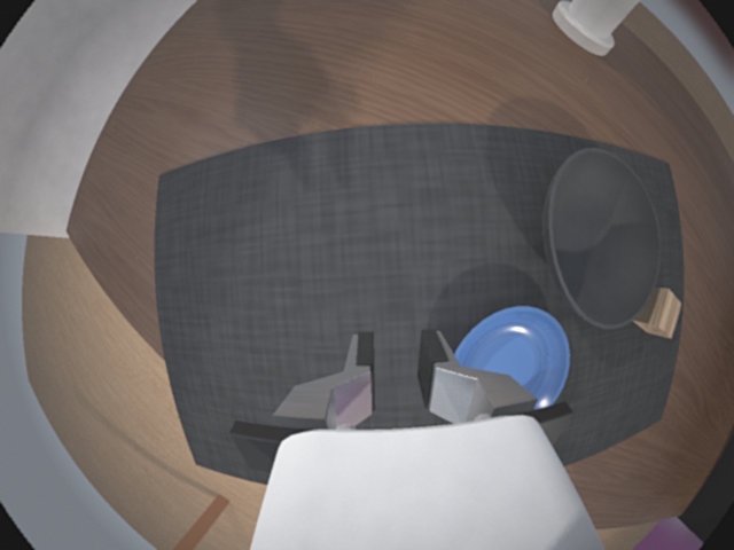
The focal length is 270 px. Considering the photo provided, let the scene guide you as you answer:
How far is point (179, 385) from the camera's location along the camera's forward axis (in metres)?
0.21

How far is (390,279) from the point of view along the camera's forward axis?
0.626 feet

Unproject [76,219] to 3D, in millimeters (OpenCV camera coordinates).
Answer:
(-461, -88, 237)

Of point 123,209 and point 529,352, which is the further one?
point 123,209

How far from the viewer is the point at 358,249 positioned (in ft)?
0.63

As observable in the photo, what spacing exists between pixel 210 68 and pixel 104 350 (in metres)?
2.03

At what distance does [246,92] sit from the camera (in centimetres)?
20.3

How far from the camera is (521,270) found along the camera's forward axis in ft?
0.59

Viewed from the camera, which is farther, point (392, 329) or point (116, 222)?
point (116, 222)

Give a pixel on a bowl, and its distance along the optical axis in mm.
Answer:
[521,351], 178 mm

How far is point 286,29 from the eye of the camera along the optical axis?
199 mm

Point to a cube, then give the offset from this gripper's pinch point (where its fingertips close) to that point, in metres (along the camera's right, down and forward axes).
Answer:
(660, 313), offset (0.250, 0.000, 0.022)

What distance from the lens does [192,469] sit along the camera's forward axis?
1108 millimetres

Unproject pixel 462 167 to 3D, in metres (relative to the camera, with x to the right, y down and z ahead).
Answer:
(0.073, -0.082, 0.184)

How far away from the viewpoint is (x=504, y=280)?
0.599ft

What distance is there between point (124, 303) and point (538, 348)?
0.42 m

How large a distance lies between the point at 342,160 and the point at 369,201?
40 mm

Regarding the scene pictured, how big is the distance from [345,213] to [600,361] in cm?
26.5

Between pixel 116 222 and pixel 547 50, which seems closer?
pixel 547 50
